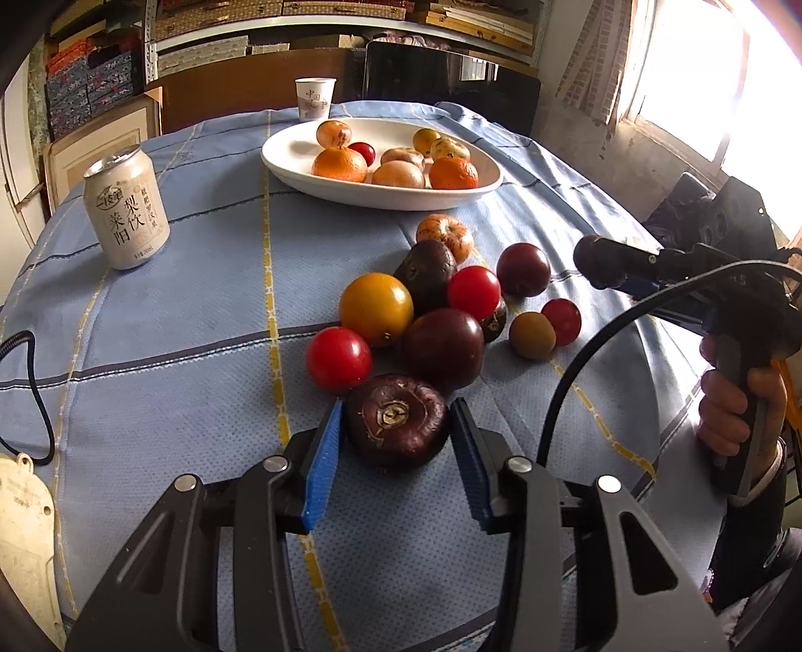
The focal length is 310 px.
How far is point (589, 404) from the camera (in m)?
0.152
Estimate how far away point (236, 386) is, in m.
0.138
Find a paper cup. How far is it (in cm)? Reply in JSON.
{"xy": [315, 99], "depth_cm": 40.7}
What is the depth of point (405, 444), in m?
0.105
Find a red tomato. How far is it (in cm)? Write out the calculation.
Pixel: (339, 359)
Endpoints: (312, 379), (363, 339)
Apparent size = √((363 − 312)² + (379 − 339)²) = 65 px
Actual size ≈ 2.9 cm
Distance from the camera = focal length × actual size ÷ apparent size = 310 × 2.9 ÷ 65 = 13.8 cm
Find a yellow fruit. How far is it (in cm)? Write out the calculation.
Pixel: (376, 307)
Endpoints: (347, 286), (406, 328)
Apparent size = √((406 − 347)² + (328 − 286)²) = 72 px
Actual size ≈ 3.6 cm
Distance from the camera = focal length × actual size ÷ apparent size = 310 × 3.6 ÷ 72 = 15.5 cm
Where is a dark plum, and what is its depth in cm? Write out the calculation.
Pixel: (442, 349)
Endpoints: (408, 327), (481, 367)
Apparent size = √((481 − 408)² + (367 − 327)²) = 83 px
Actual size ≈ 3.8 cm
Distance from the camera = focal length × actual size ÷ apparent size = 310 × 3.8 ÷ 83 = 14.2 cm
